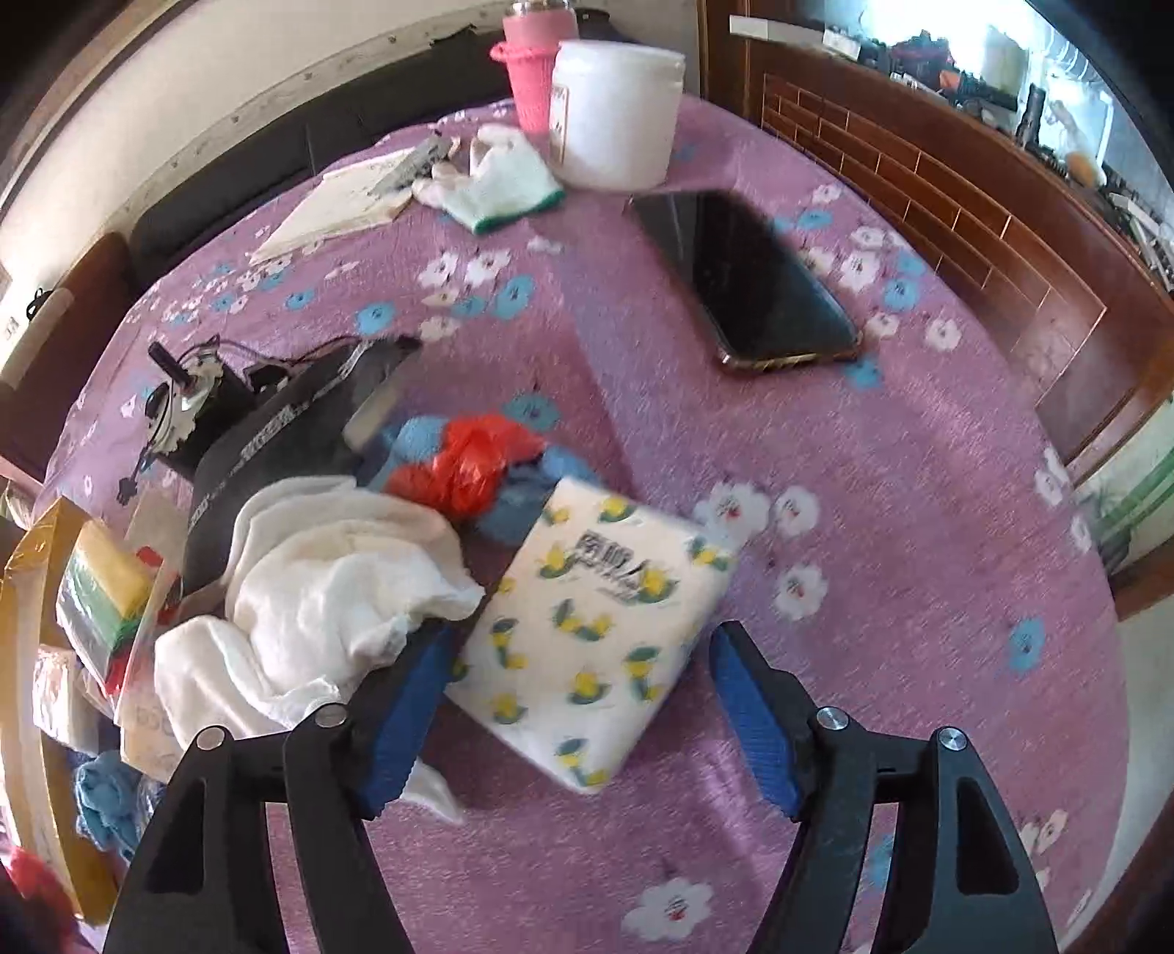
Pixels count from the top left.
[request] Of the two upright gridlines in a rule-of-thirds overlay, which one, right or left, is more distant from the phone?
[reply] Left.
[request] Suppose a half-photo thumbnail must include the phone. Which half, left or right, should it show?
[reply] Right.
